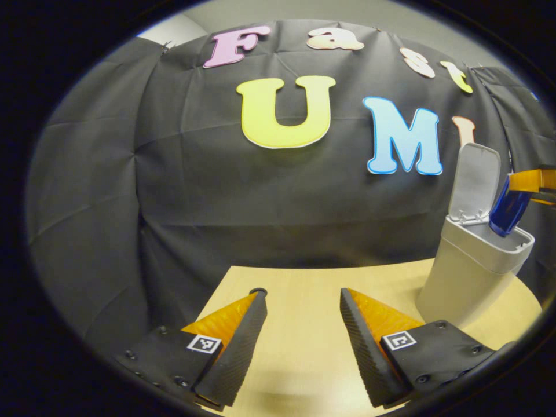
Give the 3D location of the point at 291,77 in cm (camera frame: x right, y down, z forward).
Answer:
(3.3, -54.9, 52.2)

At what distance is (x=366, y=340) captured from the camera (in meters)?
0.063

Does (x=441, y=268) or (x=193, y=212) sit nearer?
(x=441, y=268)

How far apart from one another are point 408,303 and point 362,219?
370 mm

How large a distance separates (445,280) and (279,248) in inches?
21.79

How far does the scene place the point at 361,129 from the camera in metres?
0.542

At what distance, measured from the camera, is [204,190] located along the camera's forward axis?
646mm

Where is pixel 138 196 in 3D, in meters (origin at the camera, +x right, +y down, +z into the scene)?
(-0.650, -0.071, 0.678)

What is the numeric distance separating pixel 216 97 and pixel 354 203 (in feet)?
2.260

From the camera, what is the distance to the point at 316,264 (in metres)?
0.670

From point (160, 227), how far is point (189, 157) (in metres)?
0.375

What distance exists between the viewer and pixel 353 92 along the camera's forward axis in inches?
19.97

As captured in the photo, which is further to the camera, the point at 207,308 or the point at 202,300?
the point at 202,300

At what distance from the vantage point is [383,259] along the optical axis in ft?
2.110

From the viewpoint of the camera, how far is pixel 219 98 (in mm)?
563

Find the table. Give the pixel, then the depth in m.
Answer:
(295,347), 0.311 m

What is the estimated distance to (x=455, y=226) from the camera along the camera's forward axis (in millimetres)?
245

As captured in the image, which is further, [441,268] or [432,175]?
[432,175]
